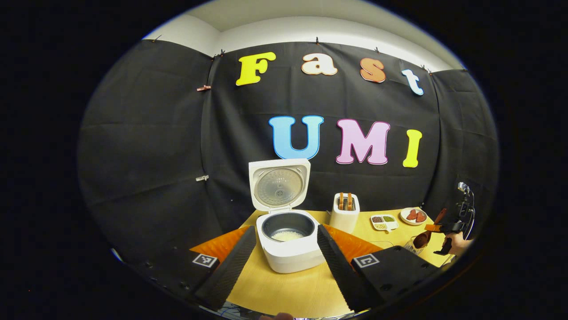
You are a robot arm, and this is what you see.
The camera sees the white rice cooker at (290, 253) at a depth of 0.32 metres.
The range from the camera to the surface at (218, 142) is 0.91 metres.
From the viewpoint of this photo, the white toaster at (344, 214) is 0.54 metres away.
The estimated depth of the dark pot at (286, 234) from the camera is 0.55 metres.
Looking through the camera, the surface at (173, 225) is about 0.59 metres away.
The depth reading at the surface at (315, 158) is 0.83 metres.
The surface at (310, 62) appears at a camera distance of 0.70 metres.
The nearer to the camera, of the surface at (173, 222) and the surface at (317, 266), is the surface at (317, 266).
